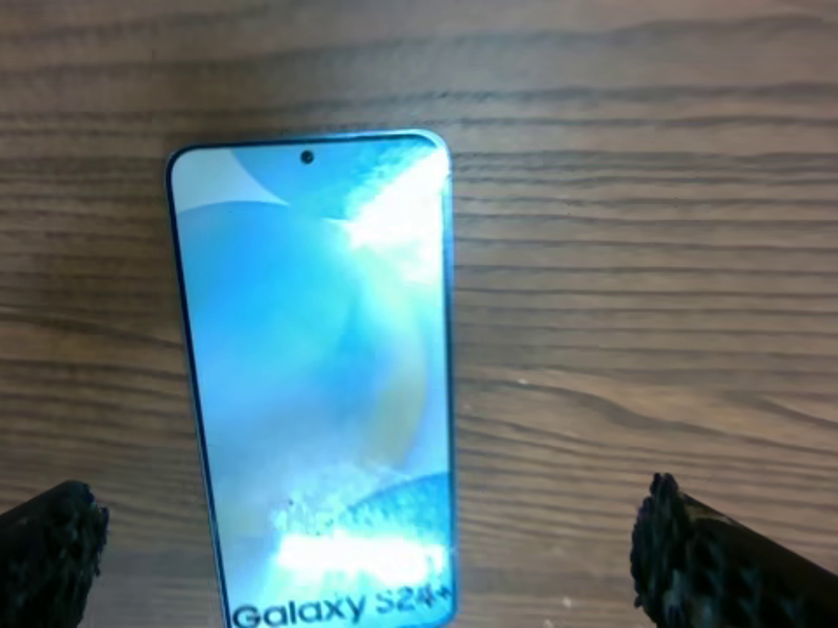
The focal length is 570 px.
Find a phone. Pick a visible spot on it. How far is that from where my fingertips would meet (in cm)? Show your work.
Where the fingertips would meet: at (371, 515), depth ~ 9.5 cm
Phone: at (311, 217), depth ~ 15.4 cm
Ahead = object depth - fingertip depth = 15.4 - 9.5 = 5.9 cm
Right of the fingertips ~ -1.7 cm
Down from the fingertips ~ -6.0 cm
Distance = sqrt(ahead**2 + right**2 + down**2) = sqrt(5.9**2 + (-1.7)**2 + (-6.0)**2) = 8.6 cm
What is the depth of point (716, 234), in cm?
18.1
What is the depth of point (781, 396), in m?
0.196
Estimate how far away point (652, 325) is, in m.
0.184
